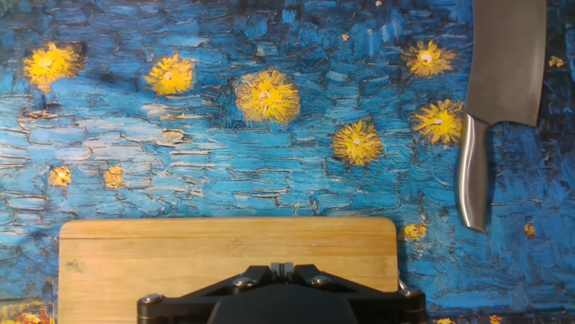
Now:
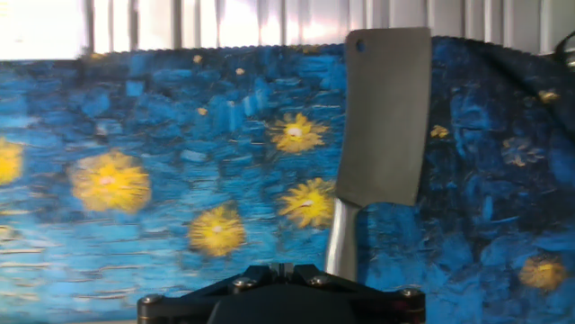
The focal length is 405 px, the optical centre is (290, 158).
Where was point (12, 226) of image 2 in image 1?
[184, 130]
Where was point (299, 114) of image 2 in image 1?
[430, 42]
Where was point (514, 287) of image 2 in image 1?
out of view
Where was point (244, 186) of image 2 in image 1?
[382, 104]
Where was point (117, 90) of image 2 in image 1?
[273, 17]
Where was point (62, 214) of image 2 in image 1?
[227, 121]
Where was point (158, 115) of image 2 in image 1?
[307, 40]
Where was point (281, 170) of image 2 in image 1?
[414, 91]
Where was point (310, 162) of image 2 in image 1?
[440, 85]
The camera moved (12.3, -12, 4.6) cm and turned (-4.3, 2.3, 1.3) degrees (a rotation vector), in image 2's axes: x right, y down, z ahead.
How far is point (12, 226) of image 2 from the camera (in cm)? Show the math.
In image 1: (184, 130)
Lens distortion: small
Without the rotation = (184, 130) rotated by (4.3, -2.3, -1.3) degrees = (165, 101)
Shift in x = 165 − 12 = 153 px
Pixels from centre = 165 − 290 = -125 px
Depth = (focal length × move right − pixels from centre × move ahead) / shift = (405 × 12.3 − (-125) × 4.6) / 153 = (4981.5 − (-575)) / 153 = 5556.5 / 153 = 36.3 cm
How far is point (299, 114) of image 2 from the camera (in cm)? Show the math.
In image 1: (430, 42)
Lens distortion: small
Without the rotation = (430, 42) rotated by (4.3, -2.3, -1.3) degrees = (412, 7)
Shift in x = 412 − 299 = 113 px
Pixels from centre = 412 − 290 = 122 px
Depth = (focal length × move right − pixels from centre × move ahead) / shift = (405 × 12.3 − 122 × 4.6) / 113 = (4981.5 − 561.2) / 113 = 4420.3 / 113 = 39.1 cm
